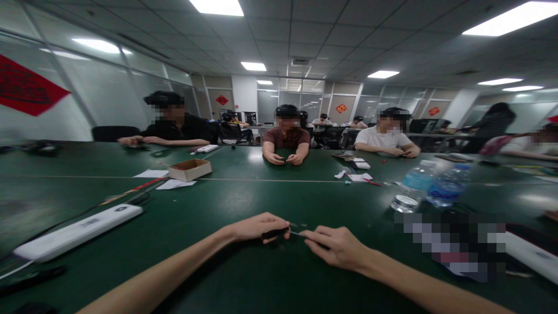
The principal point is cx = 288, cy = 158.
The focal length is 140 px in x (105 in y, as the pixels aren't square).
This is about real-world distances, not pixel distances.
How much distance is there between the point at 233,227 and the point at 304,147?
82.0cm

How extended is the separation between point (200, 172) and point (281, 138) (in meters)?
0.717

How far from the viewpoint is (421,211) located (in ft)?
1.533

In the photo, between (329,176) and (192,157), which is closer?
(329,176)

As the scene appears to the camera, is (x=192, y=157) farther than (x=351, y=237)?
Yes

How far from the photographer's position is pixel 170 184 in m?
0.525

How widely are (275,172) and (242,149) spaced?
505 millimetres

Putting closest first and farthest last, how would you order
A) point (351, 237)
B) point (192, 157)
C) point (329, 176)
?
point (351, 237) < point (329, 176) < point (192, 157)

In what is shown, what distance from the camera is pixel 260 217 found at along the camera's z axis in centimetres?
30.8

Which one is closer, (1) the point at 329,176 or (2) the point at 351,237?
(2) the point at 351,237

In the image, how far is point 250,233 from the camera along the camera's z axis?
0.882 feet

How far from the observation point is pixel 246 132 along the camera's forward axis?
3.012m

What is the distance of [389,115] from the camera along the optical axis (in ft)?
3.999

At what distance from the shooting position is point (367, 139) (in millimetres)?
1299

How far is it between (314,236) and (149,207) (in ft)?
1.566

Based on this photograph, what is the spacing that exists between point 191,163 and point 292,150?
0.712 m

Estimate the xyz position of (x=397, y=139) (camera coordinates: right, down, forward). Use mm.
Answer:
(1086, -247, 1355)

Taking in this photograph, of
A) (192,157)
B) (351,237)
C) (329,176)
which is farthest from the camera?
(192,157)

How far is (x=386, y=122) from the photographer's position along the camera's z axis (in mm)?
1260

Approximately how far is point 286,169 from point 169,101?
3.991ft

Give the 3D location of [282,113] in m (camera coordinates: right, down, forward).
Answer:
(-0.056, -0.458, 1.062)

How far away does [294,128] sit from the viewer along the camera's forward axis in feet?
3.774

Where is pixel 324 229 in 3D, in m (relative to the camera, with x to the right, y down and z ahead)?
(0.075, 0.204, 0.288)
